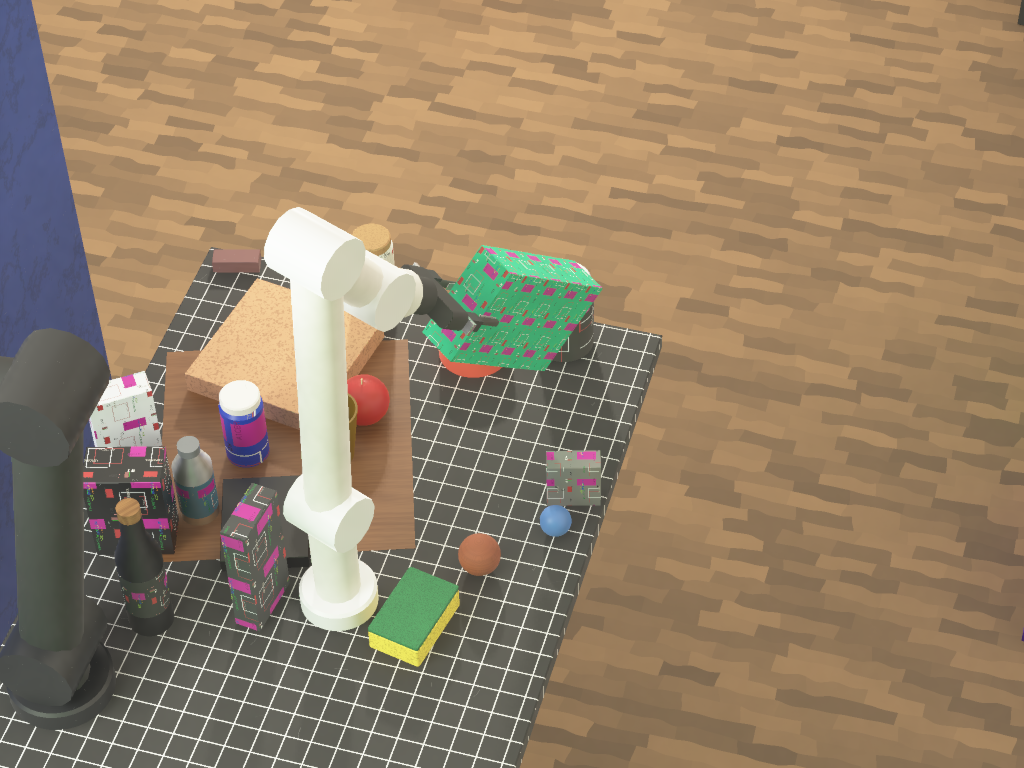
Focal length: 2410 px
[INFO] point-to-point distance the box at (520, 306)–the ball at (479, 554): 0.33 m
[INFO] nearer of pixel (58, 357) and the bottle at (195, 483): pixel (58, 357)
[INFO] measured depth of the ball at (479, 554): 3.18 m
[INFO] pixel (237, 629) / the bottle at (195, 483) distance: 0.21 m
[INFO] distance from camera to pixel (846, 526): 4.07 m
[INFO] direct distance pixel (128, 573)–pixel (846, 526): 1.45 m
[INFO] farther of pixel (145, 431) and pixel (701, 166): pixel (701, 166)
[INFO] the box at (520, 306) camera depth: 3.14 m
